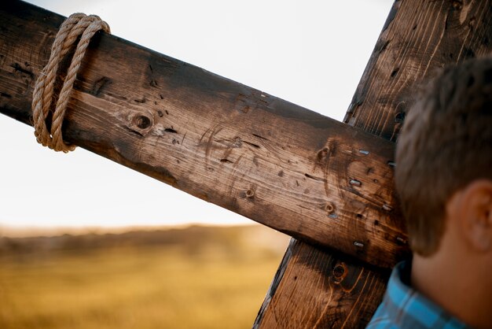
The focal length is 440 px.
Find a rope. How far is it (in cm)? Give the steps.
Position in the image: (49, 77)
Edge pixels: (40, 143), (81, 14)
Size in the image = √((81 − 40)² + (143 − 14)²) = 135 px
Real size ≈ 18.0 cm
Depth = focal length × real size ÷ size in the image = 440 × 18.0 ÷ 135 = 58.7 cm
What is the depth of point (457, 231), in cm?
46.0
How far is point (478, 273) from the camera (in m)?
0.458
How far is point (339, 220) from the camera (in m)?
0.551
